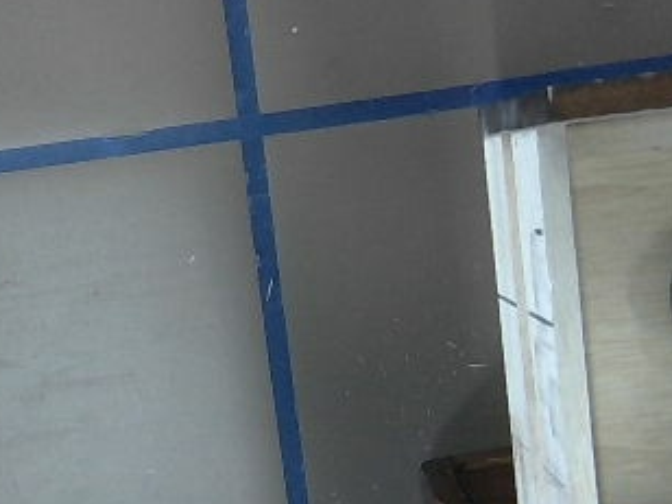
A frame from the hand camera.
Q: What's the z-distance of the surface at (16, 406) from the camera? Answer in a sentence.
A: The depth of the surface at (16, 406) is 44.9 centimetres.
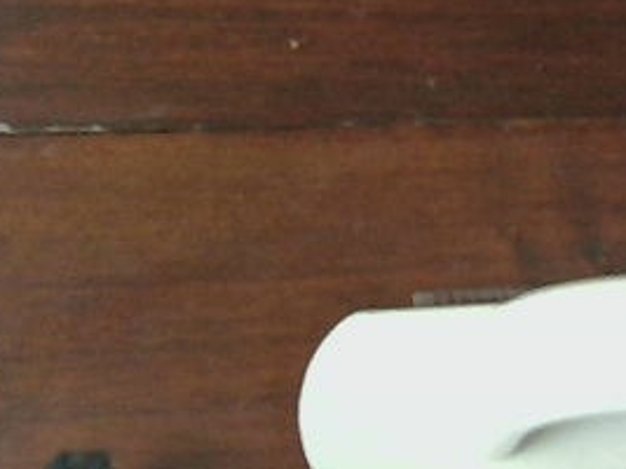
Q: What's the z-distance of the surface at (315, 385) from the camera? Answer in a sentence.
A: The depth of the surface at (315, 385) is 15.4 centimetres.
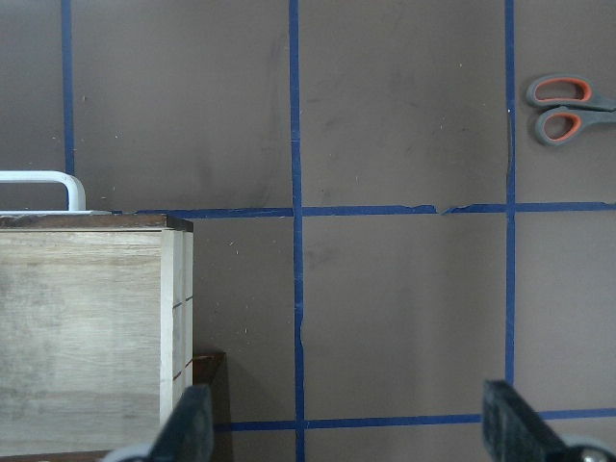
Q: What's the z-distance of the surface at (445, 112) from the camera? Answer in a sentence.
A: The depth of the surface at (445, 112) is 48.9 centimetres.
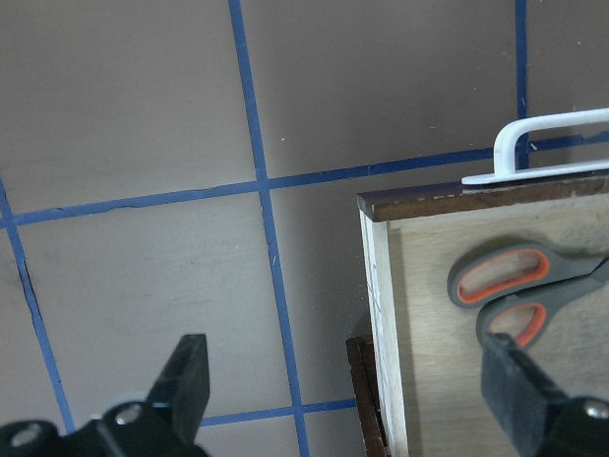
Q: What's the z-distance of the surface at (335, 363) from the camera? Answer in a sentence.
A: The depth of the surface at (335, 363) is 46.0 centimetres.
